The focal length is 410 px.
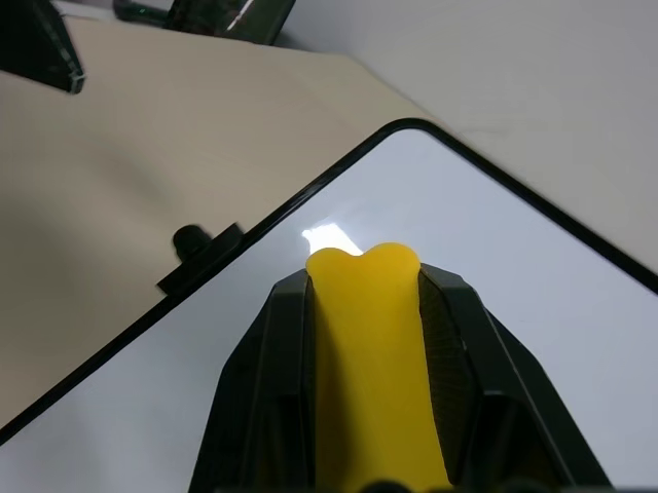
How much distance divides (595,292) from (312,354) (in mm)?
83

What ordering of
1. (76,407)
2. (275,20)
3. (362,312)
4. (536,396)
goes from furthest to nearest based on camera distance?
(275,20)
(76,407)
(362,312)
(536,396)

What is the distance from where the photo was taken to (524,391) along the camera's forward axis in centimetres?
6.2

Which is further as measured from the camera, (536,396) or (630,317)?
(630,317)

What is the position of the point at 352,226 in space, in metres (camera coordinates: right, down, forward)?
(0.010, -0.007, 0.136)

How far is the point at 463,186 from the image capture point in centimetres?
13.2

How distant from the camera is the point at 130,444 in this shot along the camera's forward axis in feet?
0.391

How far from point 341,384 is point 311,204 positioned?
71 mm

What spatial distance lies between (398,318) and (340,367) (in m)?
0.017

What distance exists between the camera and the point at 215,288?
0.136 m

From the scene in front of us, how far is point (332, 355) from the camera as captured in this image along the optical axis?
0.091 meters

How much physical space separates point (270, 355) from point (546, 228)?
9.4 cm

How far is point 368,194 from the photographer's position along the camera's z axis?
0.140 m

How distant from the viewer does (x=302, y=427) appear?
6.3cm

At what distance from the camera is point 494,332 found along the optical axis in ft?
0.231

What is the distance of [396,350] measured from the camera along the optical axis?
91 millimetres

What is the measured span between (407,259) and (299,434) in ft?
0.173

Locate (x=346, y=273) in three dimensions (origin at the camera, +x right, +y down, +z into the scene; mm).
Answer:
(6, 7, 99)

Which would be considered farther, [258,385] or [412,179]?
[412,179]

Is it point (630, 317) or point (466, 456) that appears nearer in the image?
point (466, 456)

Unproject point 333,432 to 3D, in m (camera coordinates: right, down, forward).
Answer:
(0.002, 0.040, 0.086)

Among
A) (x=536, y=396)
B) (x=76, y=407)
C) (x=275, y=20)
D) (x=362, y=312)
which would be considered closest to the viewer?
(x=536, y=396)

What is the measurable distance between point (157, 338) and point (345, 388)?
73 millimetres
